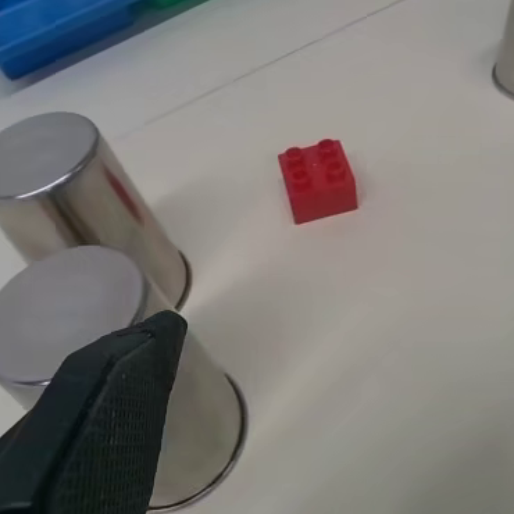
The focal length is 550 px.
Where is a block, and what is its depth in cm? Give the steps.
Pixel: (317, 182)
Endpoints: (311, 146), (328, 215)
Apparent span = √((328 - 311)² + (215 - 146)²) = 71 px
Physical span ≈ 3.3 cm
Depth = focal length × physical span / apparent span = 550 × 3.3 / 71 = 25.6 cm
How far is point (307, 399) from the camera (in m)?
0.194
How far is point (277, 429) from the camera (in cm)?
18.9
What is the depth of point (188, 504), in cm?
17.8
